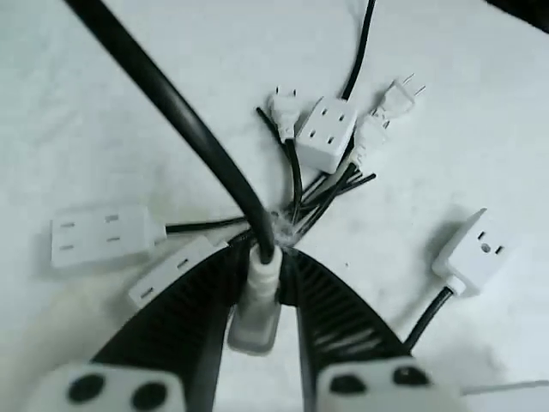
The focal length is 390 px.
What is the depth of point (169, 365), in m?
0.08
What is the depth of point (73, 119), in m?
0.26
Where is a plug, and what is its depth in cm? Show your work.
Location: (254, 323)
Edges: (241, 294), (278, 302)
Apparent size = sqrt((278 - 241)^2 + (302 - 294)^2) = 38 px
Real size: about 1.2 cm
Depth = focal length * real size / apparent size = 390 * 1.2 / 38 = 12.3 cm
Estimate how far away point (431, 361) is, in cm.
20.8
